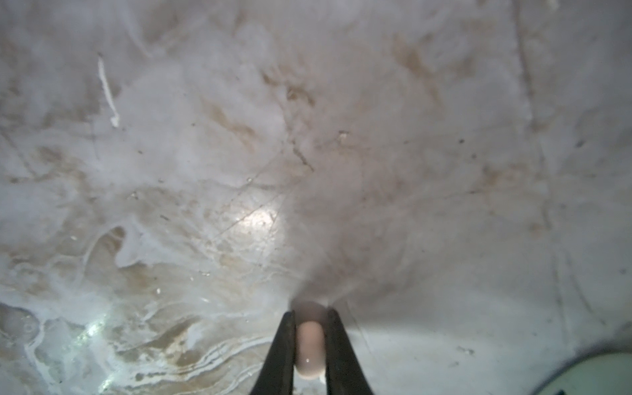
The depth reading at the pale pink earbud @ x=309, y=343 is 8.5 cm.
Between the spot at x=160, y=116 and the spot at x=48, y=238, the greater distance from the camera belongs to the spot at x=48, y=238.
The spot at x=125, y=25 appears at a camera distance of 6.0 cm.
